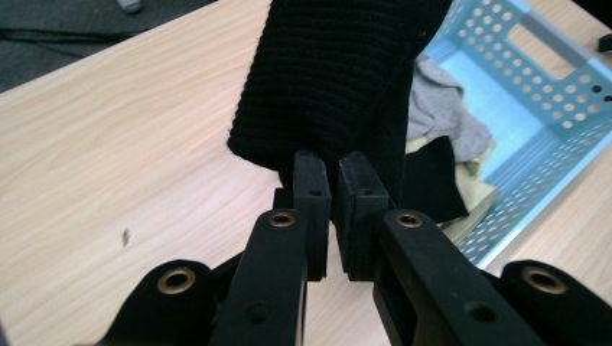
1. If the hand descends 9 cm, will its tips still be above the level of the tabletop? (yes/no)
yes
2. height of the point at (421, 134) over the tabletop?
1.6 cm
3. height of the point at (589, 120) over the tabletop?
4.3 cm
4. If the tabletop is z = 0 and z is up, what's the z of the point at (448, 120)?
2.4 cm
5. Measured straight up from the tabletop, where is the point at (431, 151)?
2.3 cm
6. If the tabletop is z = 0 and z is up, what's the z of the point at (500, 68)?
2.1 cm
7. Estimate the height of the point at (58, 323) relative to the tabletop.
0.0 cm
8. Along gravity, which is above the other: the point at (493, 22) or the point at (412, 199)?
the point at (493, 22)
